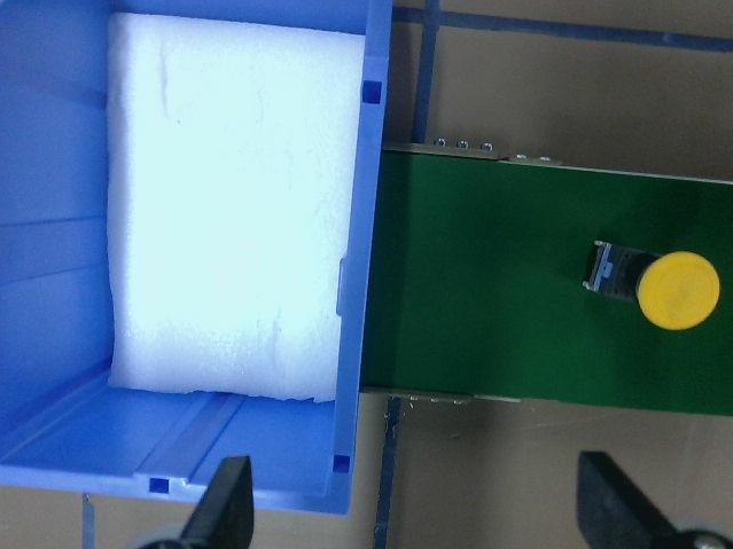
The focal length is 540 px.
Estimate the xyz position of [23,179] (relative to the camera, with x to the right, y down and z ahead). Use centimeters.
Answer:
(-19.3, -5.4, 30.4)

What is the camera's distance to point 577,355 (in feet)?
1.141

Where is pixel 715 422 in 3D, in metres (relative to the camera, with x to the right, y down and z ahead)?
(0.274, 0.117, 0.415)

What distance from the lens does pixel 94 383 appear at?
386 millimetres

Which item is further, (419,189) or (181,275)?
(181,275)

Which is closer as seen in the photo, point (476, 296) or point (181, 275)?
point (476, 296)

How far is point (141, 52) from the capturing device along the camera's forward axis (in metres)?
0.359

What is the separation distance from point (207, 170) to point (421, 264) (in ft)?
0.528

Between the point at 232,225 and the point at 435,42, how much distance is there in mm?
191

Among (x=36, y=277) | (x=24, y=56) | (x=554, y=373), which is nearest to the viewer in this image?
(x=24, y=56)

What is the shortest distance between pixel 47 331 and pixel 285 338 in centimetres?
14.8

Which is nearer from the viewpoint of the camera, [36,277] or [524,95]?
[36,277]

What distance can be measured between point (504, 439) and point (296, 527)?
185 mm

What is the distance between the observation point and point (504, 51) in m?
0.374

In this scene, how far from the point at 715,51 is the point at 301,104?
0.289m

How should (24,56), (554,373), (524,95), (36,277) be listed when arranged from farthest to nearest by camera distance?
(524,95)
(554,373)
(36,277)
(24,56)

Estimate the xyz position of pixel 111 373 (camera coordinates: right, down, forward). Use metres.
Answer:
(-0.185, 0.072, 0.391)

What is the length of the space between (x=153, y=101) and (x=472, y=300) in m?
0.252

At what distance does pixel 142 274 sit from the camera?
380 millimetres

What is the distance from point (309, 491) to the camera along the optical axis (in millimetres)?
294

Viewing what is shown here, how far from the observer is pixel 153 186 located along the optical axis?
37.2cm

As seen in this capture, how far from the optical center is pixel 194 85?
14.22 inches

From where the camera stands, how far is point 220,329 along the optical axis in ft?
1.263
